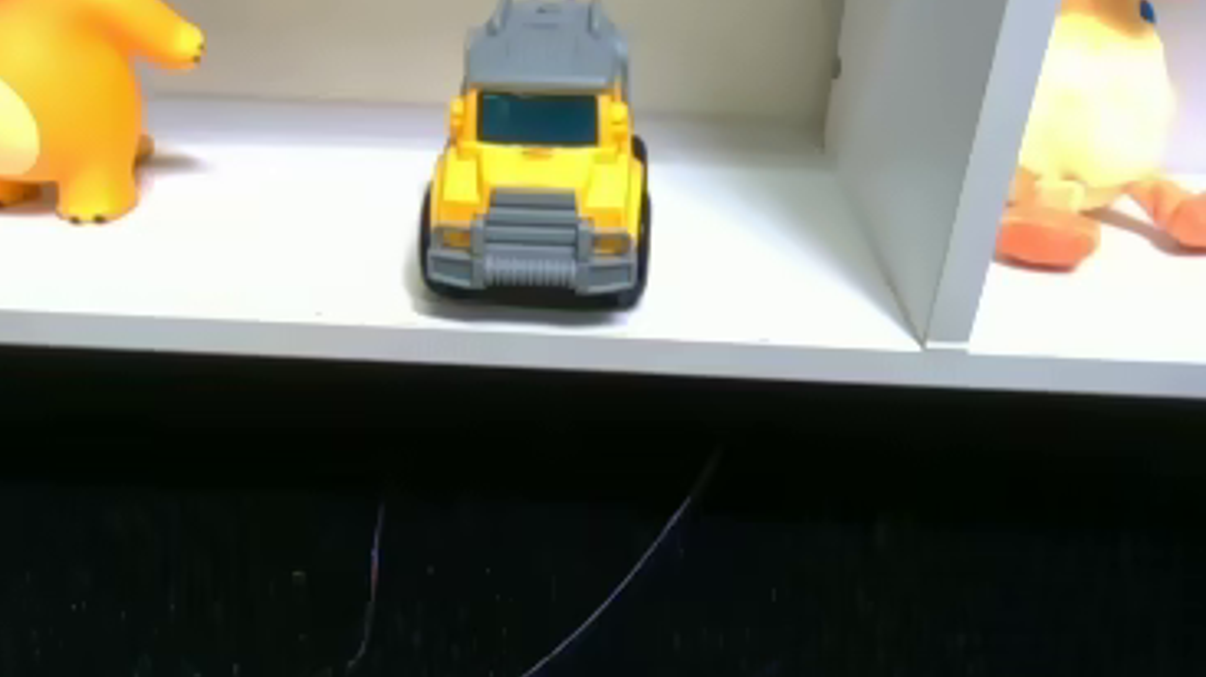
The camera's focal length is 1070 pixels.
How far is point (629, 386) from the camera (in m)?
0.449
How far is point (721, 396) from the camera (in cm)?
44.5
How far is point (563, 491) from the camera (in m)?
0.388
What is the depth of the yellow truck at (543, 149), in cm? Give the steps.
True span: about 5.3 cm
Edge pixels: (448, 143), (645, 156)
Apparent span = sqrt((645 - 448)^2 + (156 - 143)^2) = 197 px
Depth = focal length * true span / apparent span = 1070 * 5.3 / 197 = 28.8 cm
